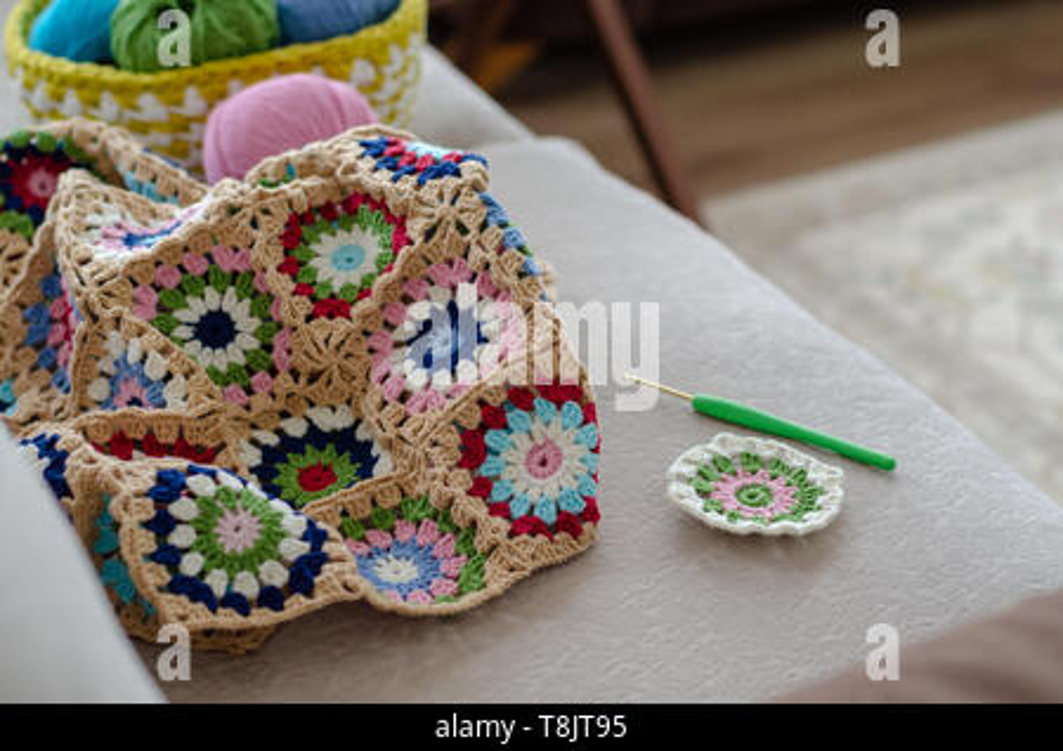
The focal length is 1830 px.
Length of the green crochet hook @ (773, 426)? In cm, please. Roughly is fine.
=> 15 centimetres.
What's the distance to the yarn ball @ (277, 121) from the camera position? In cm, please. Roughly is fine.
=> 106 centimetres.
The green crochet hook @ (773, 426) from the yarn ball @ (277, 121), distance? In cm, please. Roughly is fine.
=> 34 centimetres.
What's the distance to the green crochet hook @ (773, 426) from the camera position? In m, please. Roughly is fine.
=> 0.95 metres.
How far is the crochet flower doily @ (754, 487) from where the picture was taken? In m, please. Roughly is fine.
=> 0.92 metres.
